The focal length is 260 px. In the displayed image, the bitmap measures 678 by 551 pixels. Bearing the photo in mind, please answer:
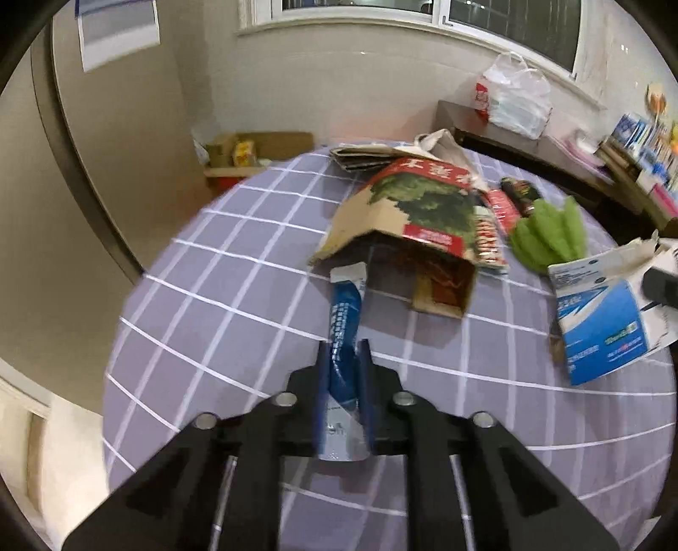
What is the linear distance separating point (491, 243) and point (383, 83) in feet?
3.191

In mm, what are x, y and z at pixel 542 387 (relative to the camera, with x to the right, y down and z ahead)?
(122, 63, 114)

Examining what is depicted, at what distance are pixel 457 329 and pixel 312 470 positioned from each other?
108 millimetres

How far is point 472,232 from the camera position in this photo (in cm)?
11.9

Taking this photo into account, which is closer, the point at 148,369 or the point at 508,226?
the point at 148,369

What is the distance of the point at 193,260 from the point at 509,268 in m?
0.234

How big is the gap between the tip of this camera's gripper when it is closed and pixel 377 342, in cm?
2.0

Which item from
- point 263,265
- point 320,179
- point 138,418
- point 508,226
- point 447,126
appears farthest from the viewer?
point 447,126

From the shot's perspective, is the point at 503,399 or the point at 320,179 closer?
the point at 503,399

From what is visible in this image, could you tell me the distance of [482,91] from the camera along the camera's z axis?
24.73 inches

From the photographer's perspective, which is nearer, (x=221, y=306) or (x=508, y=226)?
(x=221, y=306)

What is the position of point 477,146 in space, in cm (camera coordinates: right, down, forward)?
(36.4, -36.7, 55.8)

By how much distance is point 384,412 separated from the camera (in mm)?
74

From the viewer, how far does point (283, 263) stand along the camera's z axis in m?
0.165

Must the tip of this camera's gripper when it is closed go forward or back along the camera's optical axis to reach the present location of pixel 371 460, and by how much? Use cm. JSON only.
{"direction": "back", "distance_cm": 3.3}

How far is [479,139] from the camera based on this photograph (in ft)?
1.772

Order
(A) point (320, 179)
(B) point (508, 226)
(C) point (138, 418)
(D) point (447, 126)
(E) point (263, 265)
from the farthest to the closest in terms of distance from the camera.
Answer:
1. (D) point (447, 126)
2. (A) point (320, 179)
3. (B) point (508, 226)
4. (E) point (263, 265)
5. (C) point (138, 418)

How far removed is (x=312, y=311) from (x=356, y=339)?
0.097ft

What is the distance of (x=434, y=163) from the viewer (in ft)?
0.538

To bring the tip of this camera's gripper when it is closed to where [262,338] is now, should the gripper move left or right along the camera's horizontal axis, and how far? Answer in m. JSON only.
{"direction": "left", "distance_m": 0.042}

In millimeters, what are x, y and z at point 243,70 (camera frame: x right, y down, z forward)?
(-425, -925, 787)

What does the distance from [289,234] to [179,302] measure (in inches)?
3.55

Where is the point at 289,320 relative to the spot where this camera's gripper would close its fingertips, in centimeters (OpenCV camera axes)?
(-2.8, -1.4, 1.1)

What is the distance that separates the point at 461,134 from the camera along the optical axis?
1.793ft

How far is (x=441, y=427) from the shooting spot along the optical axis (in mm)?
62

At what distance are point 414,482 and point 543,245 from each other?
0.190 metres

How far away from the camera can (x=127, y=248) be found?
55.5 centimetres
